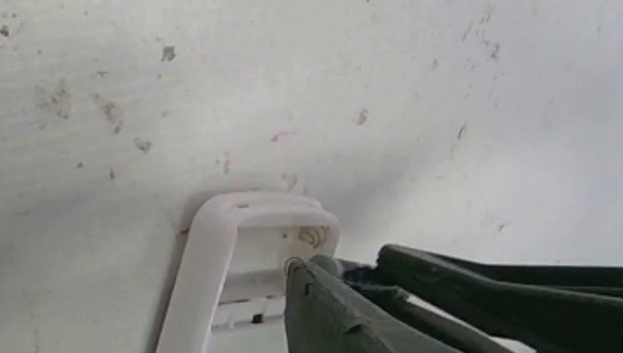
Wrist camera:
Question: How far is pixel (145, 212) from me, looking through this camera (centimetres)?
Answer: 18.5

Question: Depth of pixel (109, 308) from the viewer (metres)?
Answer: 0.185

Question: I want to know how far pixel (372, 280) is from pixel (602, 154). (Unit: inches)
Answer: 12.2

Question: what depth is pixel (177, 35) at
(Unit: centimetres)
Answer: 17.5

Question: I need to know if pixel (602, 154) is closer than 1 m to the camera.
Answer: yes

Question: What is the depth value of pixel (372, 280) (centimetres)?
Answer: 22.0

